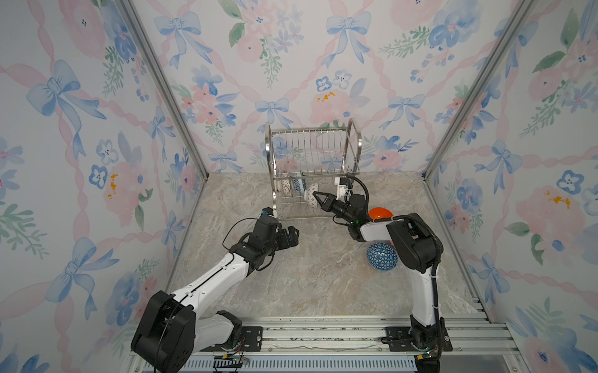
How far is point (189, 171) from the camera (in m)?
1.126
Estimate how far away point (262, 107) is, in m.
0.975
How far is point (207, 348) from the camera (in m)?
0.738
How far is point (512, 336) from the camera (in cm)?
75.8
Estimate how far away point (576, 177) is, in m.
0.572
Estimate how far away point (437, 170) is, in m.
1.173
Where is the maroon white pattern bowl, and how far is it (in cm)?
(285, 184), 100.3 cm
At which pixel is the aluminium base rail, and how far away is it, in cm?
(287, 345), 75.3 cm
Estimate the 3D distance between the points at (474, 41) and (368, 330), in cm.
104.0
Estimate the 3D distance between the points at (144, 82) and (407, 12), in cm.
89.5
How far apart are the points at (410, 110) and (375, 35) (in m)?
0.339
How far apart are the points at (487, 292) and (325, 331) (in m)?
0.624
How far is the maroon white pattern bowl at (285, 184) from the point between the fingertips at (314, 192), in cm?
13.9
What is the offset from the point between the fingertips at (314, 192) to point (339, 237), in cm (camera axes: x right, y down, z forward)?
10.8, 19.2, 5.0
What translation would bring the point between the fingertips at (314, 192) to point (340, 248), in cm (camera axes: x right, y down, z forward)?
10.9, 23.1, 1.9
